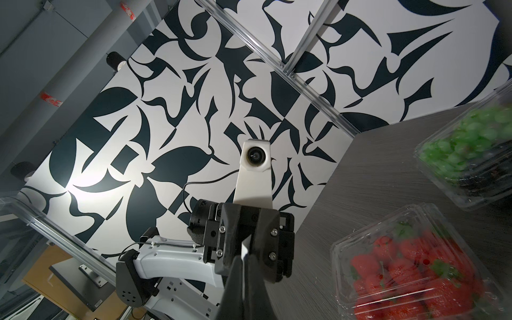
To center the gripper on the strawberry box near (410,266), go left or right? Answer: My answer: right.
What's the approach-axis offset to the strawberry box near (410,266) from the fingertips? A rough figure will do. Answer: 12 cm ahead.
